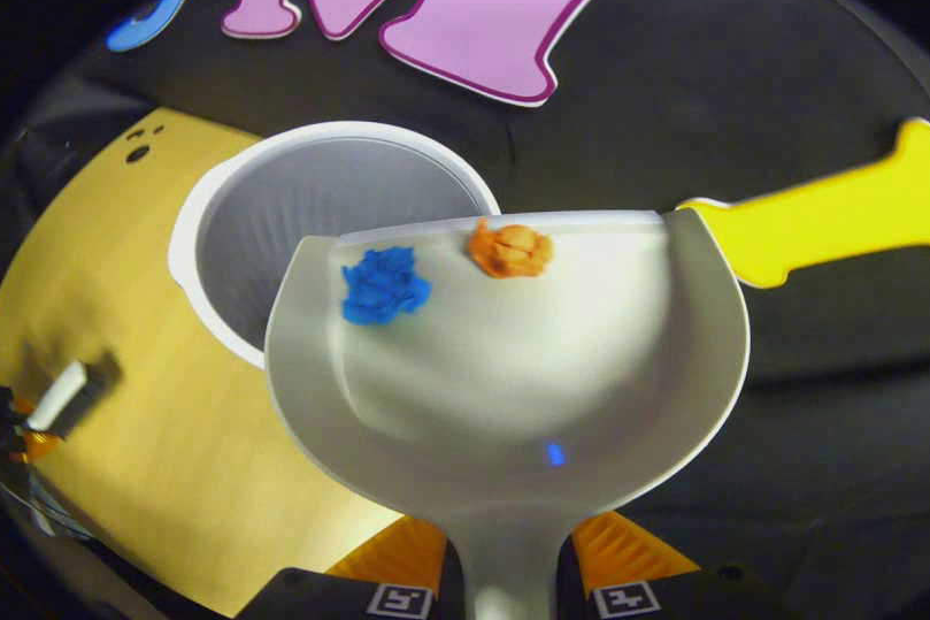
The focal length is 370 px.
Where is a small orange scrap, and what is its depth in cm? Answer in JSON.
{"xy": [513, 249], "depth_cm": 18.0}
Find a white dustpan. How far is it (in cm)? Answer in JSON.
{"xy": [508, 410], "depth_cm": 16.9}
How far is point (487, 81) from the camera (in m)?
0.214
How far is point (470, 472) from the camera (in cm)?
14.9
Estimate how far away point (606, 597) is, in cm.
6.3
